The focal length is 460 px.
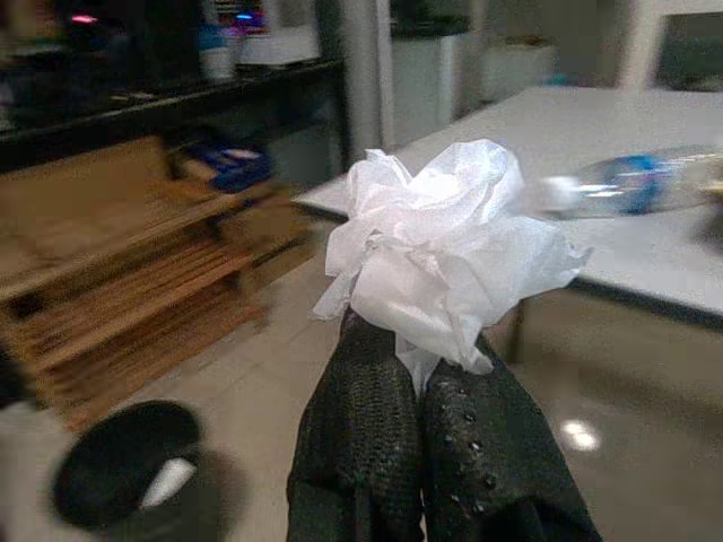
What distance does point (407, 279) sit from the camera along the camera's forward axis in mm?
72

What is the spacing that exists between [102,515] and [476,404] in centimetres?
98.4

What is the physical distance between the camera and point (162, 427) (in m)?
0.860

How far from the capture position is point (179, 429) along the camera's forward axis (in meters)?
0.856

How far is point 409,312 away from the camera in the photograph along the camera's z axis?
0.070 meters

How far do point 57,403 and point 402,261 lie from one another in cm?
113.7

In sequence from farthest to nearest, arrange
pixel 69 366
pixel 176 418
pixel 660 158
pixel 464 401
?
1. pixel 69 366
2. pixel 176 418
3. pixel 660 158
4. pixel 464 401

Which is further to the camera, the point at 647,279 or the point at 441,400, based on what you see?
the point at 647,279

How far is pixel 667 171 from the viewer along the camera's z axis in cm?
38.3

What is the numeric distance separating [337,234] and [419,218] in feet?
0.059

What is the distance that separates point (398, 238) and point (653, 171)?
39.4cm

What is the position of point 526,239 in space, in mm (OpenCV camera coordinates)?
(26, -5, 75)

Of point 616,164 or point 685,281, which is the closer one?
point 685,281

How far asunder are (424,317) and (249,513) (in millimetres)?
1015

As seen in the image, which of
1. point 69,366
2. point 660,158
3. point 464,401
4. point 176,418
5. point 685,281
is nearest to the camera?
point 464,401

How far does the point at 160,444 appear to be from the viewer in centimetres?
87.8

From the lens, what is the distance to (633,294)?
0.308 metres

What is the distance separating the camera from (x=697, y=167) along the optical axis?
34.7 cm

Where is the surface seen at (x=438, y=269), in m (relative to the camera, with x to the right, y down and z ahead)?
(0.011, -0.001, 0.071)

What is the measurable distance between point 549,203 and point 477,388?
0.366 meters

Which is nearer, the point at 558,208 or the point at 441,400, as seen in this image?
the point at 441,400

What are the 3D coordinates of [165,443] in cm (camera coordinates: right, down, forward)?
(-38.3, 32.6, 87.8)

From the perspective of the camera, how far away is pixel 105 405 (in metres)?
1.070
